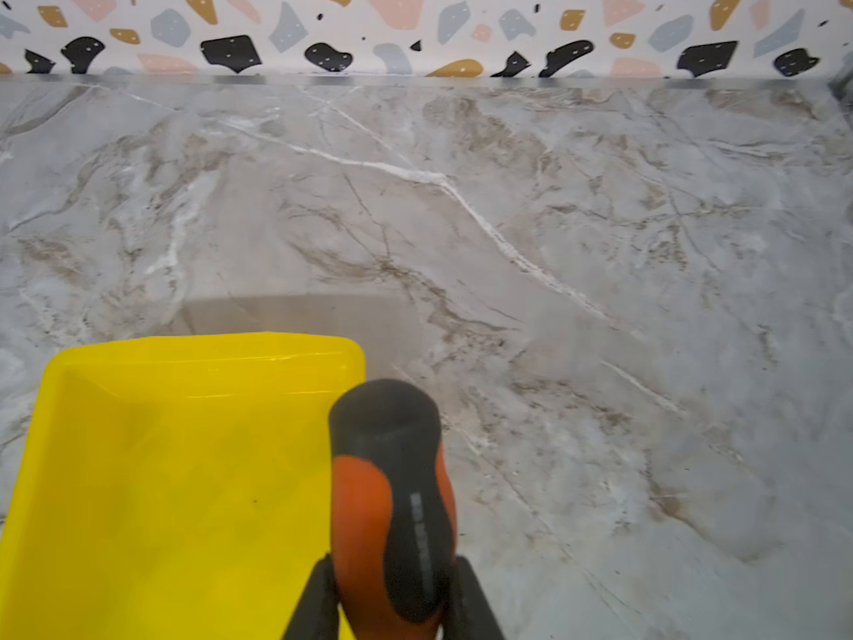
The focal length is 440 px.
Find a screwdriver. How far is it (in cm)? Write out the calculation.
Location: (394, 516)
Endpoints: (331, 553), (454, 551)
Apparent size = sqrt((454 - 331)^2 + (553 - 551)^2) = 123 px
Physical size ≈ 2.3 cm
Depth = focal length * physical size / apparent size = 440 * 2.3 / 123 = 8.2 cm
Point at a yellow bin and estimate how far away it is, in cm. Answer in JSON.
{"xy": [168, 527], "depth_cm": 27.9}
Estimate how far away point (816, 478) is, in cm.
30.3
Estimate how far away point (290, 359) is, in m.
0.256
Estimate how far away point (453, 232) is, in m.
0.377
